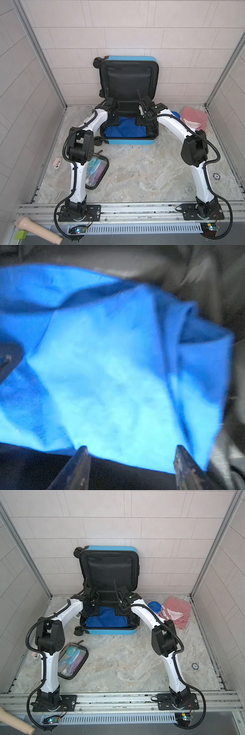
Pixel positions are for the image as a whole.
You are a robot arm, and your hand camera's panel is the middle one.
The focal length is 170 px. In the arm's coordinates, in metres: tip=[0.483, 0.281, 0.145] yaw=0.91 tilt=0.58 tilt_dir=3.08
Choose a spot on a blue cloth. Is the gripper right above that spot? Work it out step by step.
Blue cloth: at (104, 365)
Spot straight below the gripper: (148, 419)
Offset right in the picture: about -0.038 m
Offset up in the picture: about 0.043 m
Picture right, in the arm's axes = (cos(yaw), sin(yaw)) = (cos(0.91), sin(0.91)) = (0.614, 0.790)
Picture up, in the arm's axes = (-sin(yaw), cos(yaw)) = (-0.790, 0.614)
Move = offset right * picture right + offset up * picture up = -0.038 * (0.614, 0.790) + 0.043 * (-0.790, 0.614) = (-0.057, -0.004) m
Goal = tip + move = (0.483, 0.281) + (-0.057, -0.004) = (0.426, 0.277) m
Distance to move = sqrt((-0.057)^2 + (-0.004)^2) = 0.057 m
Lined up (within 0.02 m)? 0.057 >= 0.02, so no
